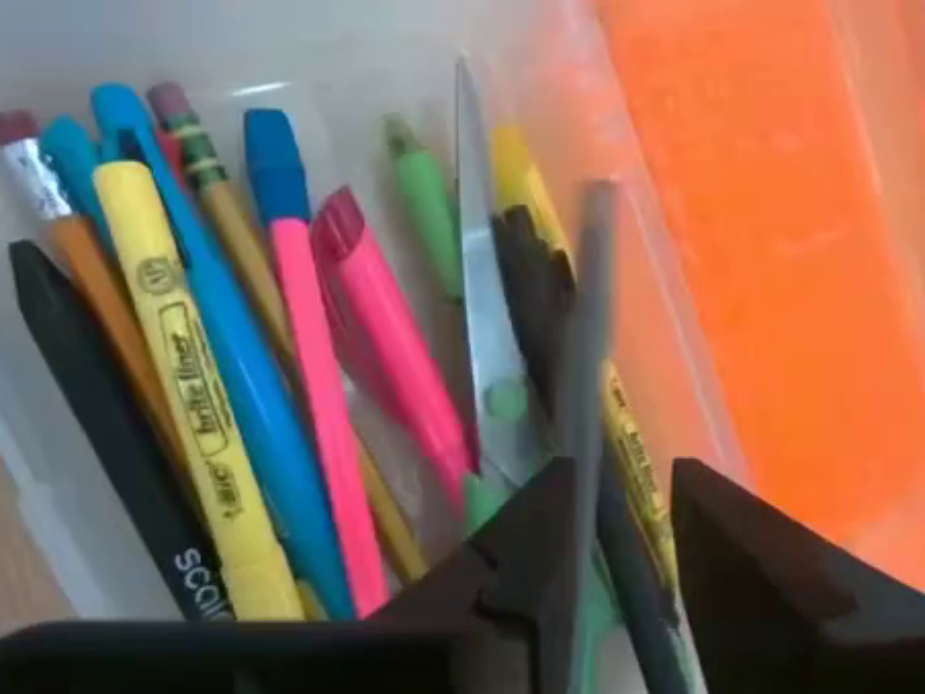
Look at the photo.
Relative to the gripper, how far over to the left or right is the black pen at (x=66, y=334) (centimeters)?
9.8 to the left
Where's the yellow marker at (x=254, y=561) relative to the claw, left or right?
left
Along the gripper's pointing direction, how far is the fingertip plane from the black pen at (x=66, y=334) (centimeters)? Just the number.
1.5
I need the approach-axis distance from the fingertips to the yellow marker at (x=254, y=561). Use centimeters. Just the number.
0.5
